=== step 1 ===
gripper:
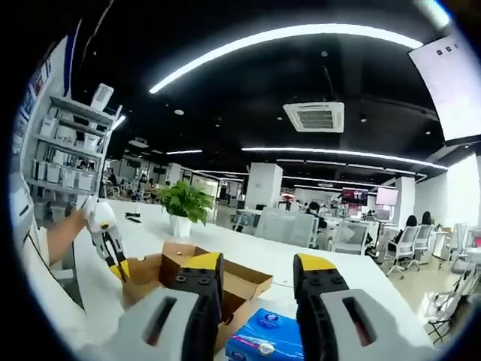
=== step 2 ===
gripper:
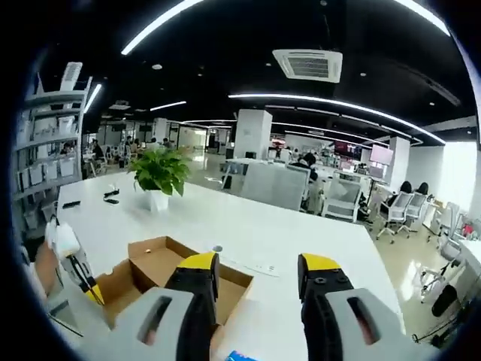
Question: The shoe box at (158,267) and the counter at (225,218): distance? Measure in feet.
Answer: 1.7 feet

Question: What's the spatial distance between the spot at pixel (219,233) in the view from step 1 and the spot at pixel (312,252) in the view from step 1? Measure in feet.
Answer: 2.2 feet

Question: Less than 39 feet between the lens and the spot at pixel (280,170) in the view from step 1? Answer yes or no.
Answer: yes

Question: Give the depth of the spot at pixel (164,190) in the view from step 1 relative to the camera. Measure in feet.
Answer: 2.8 feet

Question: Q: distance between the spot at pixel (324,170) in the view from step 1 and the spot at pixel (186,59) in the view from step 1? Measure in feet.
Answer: 17.2 feet

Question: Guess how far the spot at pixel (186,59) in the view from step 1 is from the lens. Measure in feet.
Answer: 5.1 feet

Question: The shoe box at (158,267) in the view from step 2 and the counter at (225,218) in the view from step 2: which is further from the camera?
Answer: the counter

